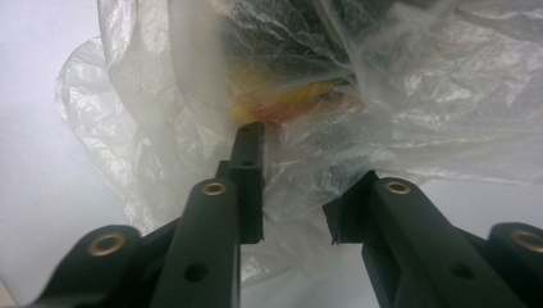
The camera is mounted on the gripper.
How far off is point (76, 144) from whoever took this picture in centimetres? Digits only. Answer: 14.6
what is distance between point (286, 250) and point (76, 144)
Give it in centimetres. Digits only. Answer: 12.4
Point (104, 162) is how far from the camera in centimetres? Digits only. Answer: 12.6
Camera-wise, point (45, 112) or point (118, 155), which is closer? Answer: point (118, 155)
